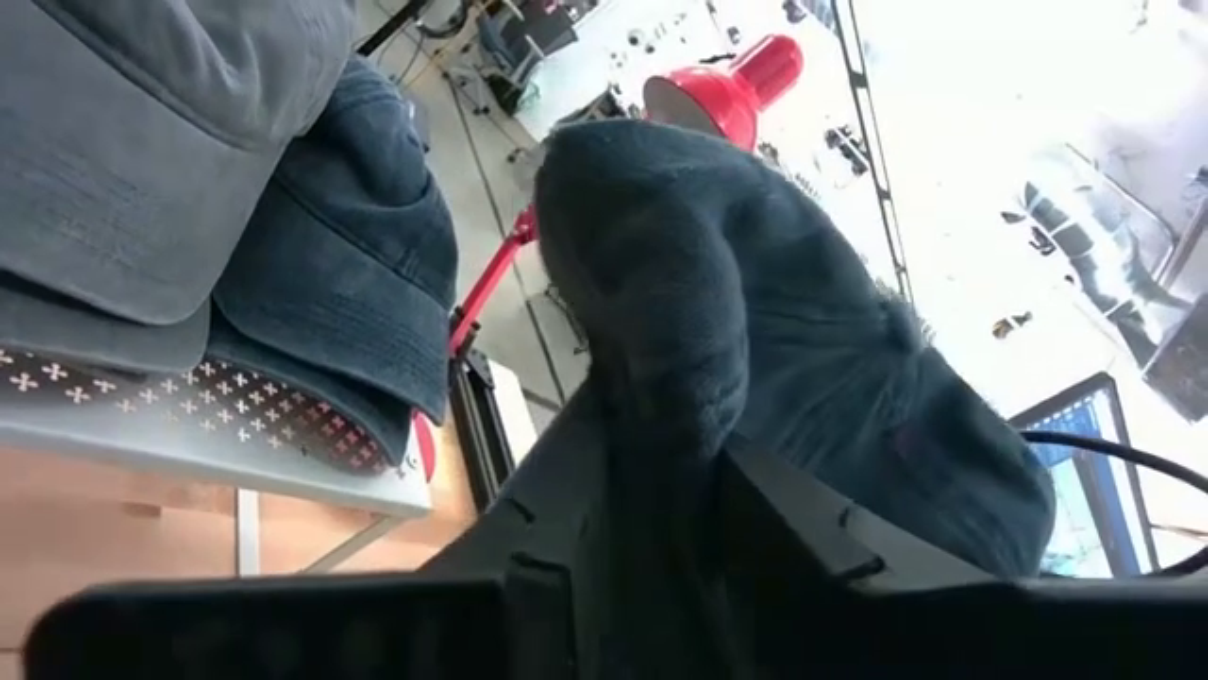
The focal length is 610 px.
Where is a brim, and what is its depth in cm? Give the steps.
Location: (133, 189)
Endpoints: (39, 284), (146, 76)
Size in the image = sqrt((146 - 39)**2 + (284 - 76)**2) = 234 px
True size ~ 7.8 cm
Depth = focal length * true size / size in the image = 610 * 7.8 / 234 = 20.3 cm
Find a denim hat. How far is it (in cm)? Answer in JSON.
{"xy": [161, 93], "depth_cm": 21.2}
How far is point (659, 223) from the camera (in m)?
0.107
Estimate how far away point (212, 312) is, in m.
0.275
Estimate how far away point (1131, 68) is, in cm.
277.8
